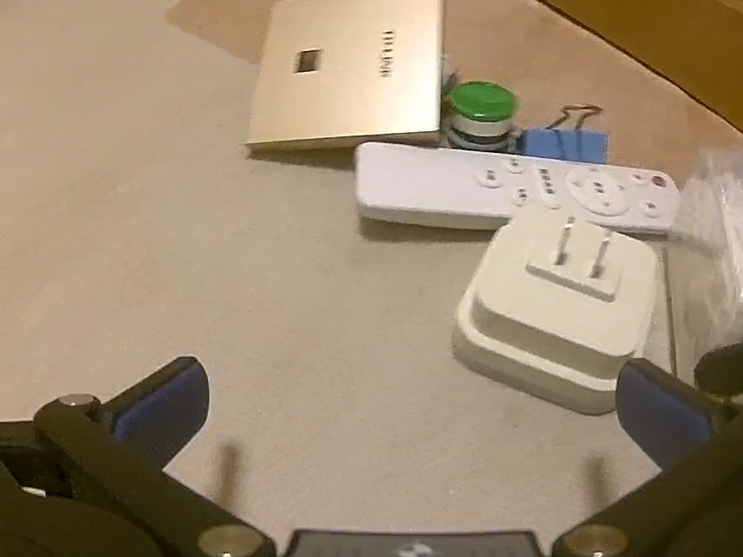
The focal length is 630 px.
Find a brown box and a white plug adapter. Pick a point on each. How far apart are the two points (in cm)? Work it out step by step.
Brown box: pixel (725, 15), depth ≈ 30.6 cm
White plug adapter: pixel (567, 298), depth ≈ 19.3 cm
Offset across the image ≈ 18.6 cm
Depth offset = 30.6 − 19.3 = 11.3 cm
Straight-line distance = √(offset across the image² + depth offset²) = √(18.6² + 11.3²) = 21.8 cm
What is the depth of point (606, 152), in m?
0.280
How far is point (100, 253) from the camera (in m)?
0.229
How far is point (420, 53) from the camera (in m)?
0.276
